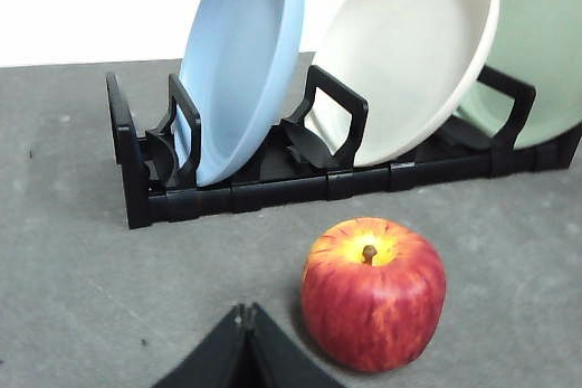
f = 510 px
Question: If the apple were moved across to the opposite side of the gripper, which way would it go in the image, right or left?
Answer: left

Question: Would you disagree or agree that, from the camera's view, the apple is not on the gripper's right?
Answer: disagree

